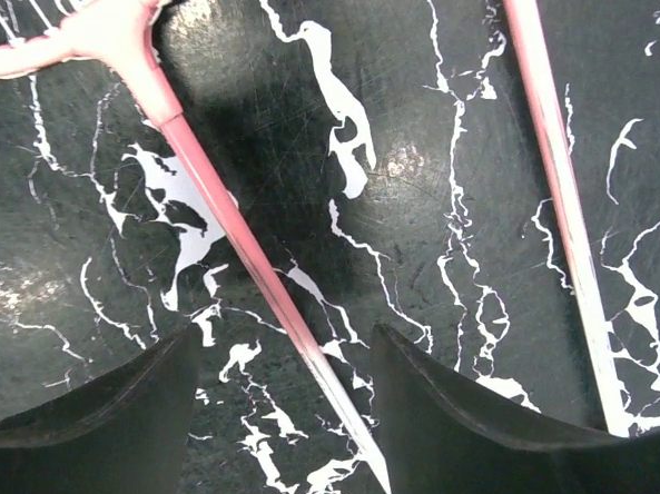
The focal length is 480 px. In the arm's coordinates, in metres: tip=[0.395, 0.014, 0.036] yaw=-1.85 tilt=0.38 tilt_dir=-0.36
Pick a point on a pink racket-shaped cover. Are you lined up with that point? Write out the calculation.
Pink racket-shaped cover: pixel (100, 28)
Where the gripper would land: (283, 301)
Gap right in the picture ≈ -0.046 m
Gap up in the picture ≈ 0.086 m
Picture right, in the arm's axes = (cos(yaw), sin(yaw)) = (cos(-1.85), sin(-1.85)) = (-0.276, -0.961)
Picture up, in the arm's axes = (-sin(yaw), cos(yaw)) = (0.961, -0.276)
Move = gap right × picture right + gap up × picture up = -0.046 × (-0.276, -0.961) + 0.086 × (0.961, -0.276) = (0.095, 0.020) m
Target = tip + move = (0.395, 0.014) + (0.095, 0.020) = (0.490, 0.034) m
Length of the move = √(0.095² + 0.020²) = 0.097 m
Lined up (within 0.02 m)? 0.097 ≥ 0.02, so no
